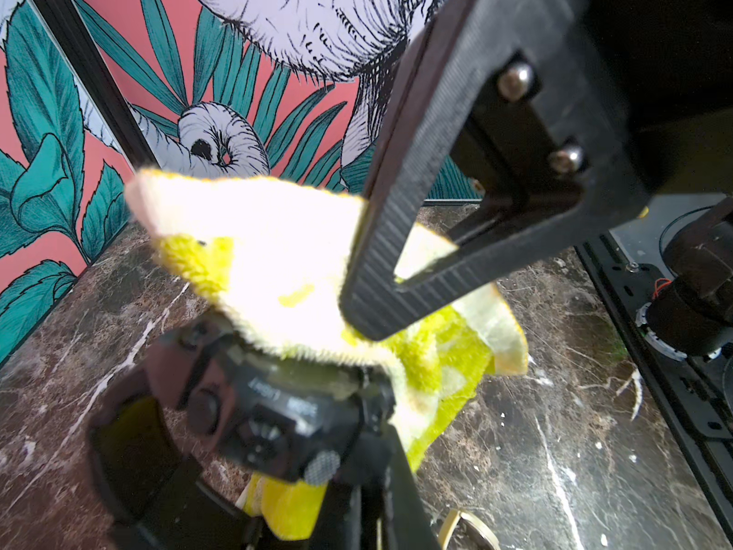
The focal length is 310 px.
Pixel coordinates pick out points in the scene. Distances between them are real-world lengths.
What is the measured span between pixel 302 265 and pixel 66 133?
61.8 cm

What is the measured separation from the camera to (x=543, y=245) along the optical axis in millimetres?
72

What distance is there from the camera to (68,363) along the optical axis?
1.207 feet

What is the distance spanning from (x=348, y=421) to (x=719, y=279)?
0.35m

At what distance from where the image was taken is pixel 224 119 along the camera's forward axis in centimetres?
52.9

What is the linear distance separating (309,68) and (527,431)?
1.720ft

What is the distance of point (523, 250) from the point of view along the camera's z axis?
7.3cm

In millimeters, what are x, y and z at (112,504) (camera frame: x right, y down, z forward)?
(-68, 58, 86)

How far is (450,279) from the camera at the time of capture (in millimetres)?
75

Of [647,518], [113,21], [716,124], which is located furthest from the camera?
[113,21]

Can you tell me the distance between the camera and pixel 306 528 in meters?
0.10

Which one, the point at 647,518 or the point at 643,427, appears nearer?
the point at 647,518

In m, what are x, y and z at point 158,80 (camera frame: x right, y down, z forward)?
(-0.333, -0.293, 0.492)

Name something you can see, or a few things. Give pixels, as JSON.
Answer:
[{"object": "black watch", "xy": [282, 418]}]

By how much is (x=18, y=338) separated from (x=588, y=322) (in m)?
0.72

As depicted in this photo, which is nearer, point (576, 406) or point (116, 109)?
point (576, 406)

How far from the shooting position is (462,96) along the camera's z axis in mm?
59

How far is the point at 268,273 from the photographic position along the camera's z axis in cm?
6.9
